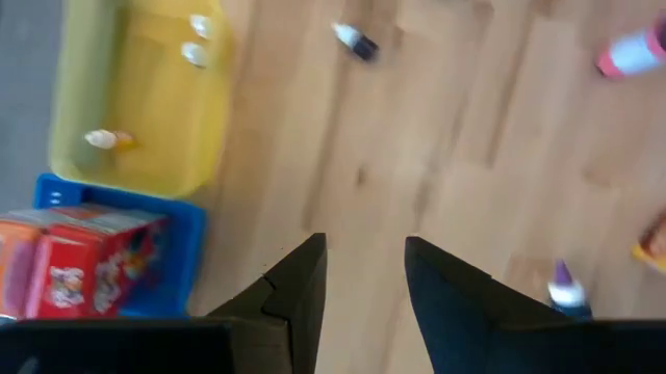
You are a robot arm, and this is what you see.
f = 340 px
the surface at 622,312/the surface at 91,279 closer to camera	the surface at 91,279
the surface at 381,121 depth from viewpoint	346 millimetres
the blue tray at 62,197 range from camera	320 millimetres
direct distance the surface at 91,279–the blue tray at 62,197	129 millimetres
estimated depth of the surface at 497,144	340 millimetres
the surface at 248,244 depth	362 millimetres
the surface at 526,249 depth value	345 millimetres
